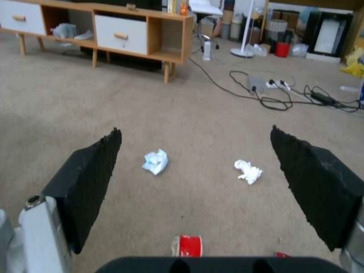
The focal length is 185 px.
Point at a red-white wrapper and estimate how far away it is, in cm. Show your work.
Position in the image: (187, 246)
Edges: (171, 245), (202, 246)
Size in the image = √((202 - 171)² + (246 - 245)²) = 31 px
True size ≈ 8.8 cm
Depth = focal length × true size / size in the image = 185 × 8.8 / 31 = 52.5 cm
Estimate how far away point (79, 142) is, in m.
0.850
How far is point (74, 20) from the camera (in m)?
1.696
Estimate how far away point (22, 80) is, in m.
1.304
